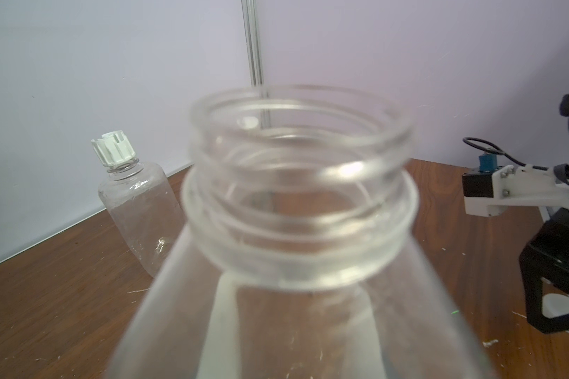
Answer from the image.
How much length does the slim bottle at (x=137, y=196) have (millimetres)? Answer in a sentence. From one end to the other, the slim bottle at (x=137, y=196) is roughly 144 millimetres.
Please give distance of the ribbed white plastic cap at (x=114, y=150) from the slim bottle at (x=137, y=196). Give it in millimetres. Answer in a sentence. A string stretched from the ribbed white plastic cap at (x=114, y=150) to the slim bottle at (x=137, y=196) would measure 51 millimetres.
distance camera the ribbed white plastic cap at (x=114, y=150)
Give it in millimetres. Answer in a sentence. The range from the camera to the ribbed white plastic cap at (x=114, y=150) is 248 millimetres.
